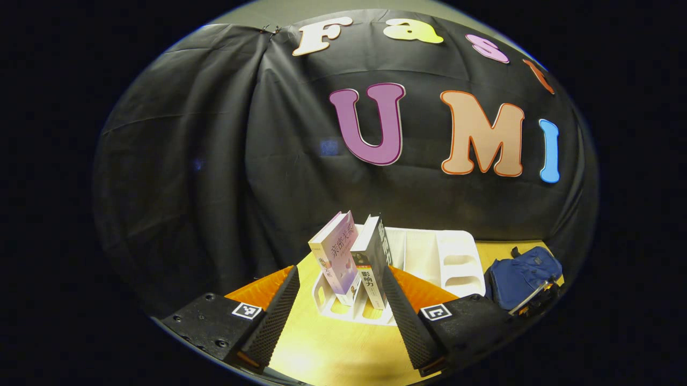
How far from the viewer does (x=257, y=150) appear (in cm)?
60.4

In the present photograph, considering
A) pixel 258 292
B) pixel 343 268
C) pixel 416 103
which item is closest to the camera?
pixel 258 292

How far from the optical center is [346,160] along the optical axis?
2.114ft

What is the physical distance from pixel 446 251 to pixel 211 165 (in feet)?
2.631

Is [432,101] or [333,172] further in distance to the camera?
[333,172]

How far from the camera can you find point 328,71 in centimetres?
53.2

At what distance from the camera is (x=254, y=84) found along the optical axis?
547 mm

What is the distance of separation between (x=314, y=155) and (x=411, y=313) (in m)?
0.683

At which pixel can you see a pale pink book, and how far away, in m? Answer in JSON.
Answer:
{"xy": [337, 256], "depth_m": 0.329}

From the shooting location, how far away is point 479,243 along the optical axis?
52.9 centimetres

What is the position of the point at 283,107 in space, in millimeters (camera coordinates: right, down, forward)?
(-256, -425, 605)

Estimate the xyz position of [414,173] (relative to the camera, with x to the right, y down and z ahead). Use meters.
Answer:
(0.244, -0.089, 0.557)

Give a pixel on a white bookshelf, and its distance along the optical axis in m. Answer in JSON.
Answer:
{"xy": [445, 258], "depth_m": 0.315}

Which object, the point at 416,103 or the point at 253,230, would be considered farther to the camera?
the point at 253,230

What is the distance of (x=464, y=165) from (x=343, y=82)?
55.9 centimetres

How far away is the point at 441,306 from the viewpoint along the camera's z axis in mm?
61

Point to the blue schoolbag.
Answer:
(523, 273)

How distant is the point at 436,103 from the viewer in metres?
0.420

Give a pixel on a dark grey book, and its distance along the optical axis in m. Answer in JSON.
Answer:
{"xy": [374, 262], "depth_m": 0.299}

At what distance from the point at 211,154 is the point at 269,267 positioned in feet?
2.143

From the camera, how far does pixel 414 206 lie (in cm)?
62.1
